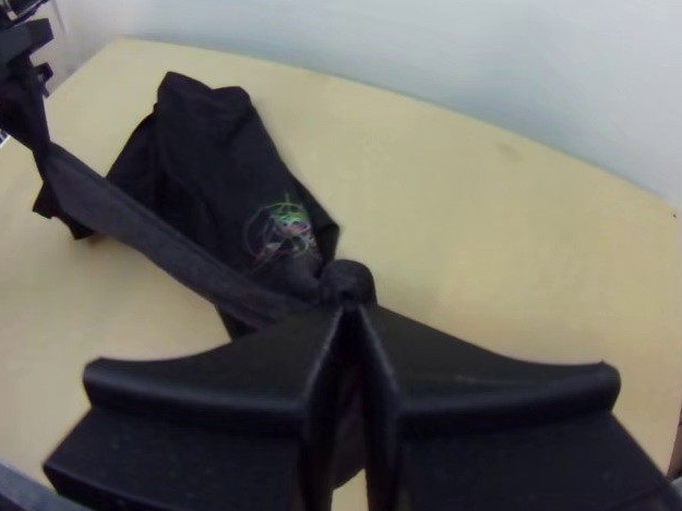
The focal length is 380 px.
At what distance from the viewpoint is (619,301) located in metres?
0.34

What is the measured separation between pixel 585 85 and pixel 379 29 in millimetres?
318

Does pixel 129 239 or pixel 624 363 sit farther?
pixel 624 363

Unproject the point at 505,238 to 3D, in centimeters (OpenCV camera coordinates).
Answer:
(18.4, -1.6, 39.1)

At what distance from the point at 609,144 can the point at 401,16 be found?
0.38 metres

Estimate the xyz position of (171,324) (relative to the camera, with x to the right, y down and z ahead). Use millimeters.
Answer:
(-175, 75, 359)

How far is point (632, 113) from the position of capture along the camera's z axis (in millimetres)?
394

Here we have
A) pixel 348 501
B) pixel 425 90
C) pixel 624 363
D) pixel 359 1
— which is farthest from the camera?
pixel 425 90

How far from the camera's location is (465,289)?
0.37 metres

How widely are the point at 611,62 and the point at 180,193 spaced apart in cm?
58.3

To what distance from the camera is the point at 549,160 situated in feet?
1.45

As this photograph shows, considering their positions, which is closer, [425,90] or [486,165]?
[486,165]

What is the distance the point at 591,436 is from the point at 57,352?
487mm

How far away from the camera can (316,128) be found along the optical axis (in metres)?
0.48

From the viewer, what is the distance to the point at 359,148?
0.46 metres

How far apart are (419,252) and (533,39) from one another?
1.083 ft

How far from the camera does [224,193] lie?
40.8 cm

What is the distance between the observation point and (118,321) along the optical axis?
14.17 inches

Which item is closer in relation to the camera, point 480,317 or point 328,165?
point 480,317

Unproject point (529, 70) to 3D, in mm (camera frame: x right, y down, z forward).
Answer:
(267, -255, 432)

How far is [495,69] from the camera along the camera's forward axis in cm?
45.6

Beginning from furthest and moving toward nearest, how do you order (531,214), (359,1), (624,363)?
(359,1) → (531,214) → (624,363)

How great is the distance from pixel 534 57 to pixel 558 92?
66mm
